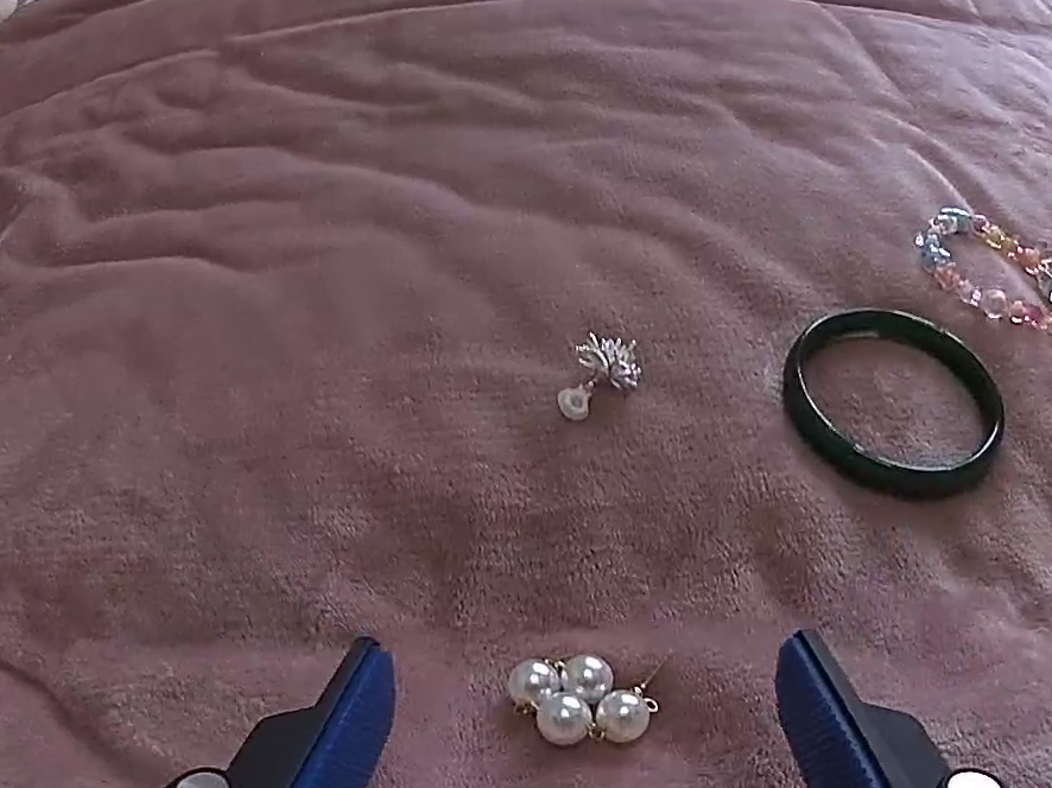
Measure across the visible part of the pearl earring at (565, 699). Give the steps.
Actual span ≈ 2.9 cm
Edges: (513, 702), (645, 697)
Span in pixels = √((645 - 513)² + (702 - 697)²) = 132 px
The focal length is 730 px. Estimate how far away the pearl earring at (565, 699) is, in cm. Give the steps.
Depth = focal length × actual span / span in pixels = 730 × 2.9 / 132 = 16.0 cm
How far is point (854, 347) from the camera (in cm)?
22.9
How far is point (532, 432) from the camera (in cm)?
20.4
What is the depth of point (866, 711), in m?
0.087
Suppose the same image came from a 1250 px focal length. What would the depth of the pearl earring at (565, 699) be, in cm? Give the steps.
Depth = focal length × actual span / span in pixels = 1250 × 2.9 / 132 = 27.5 cm
